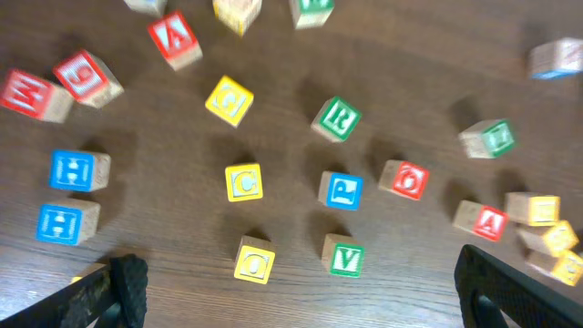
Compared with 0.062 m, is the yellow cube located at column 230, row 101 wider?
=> Nope
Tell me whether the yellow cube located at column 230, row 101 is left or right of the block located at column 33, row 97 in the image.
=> right
